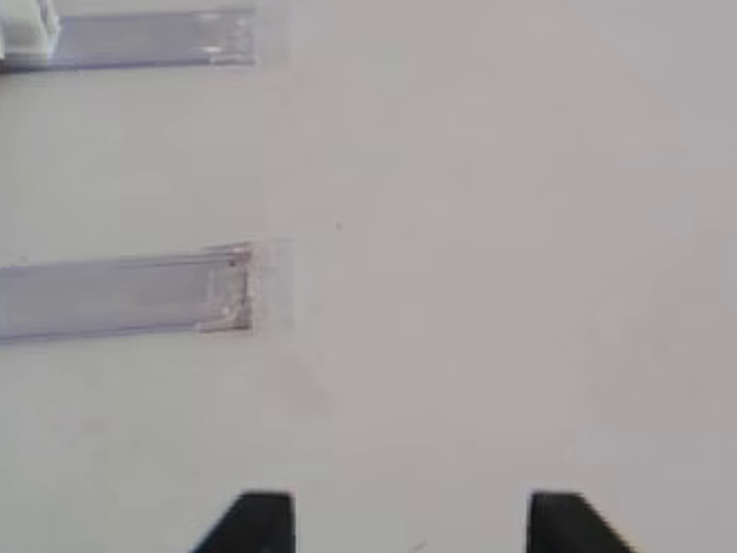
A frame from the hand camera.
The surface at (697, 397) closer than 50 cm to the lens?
yep
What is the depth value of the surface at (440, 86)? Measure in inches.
19.1 in
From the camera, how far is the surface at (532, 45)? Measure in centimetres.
50.0 cm
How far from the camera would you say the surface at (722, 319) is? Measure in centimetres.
39.6 cm
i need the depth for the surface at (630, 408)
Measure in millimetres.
372 mm
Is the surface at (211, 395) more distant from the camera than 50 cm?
nope
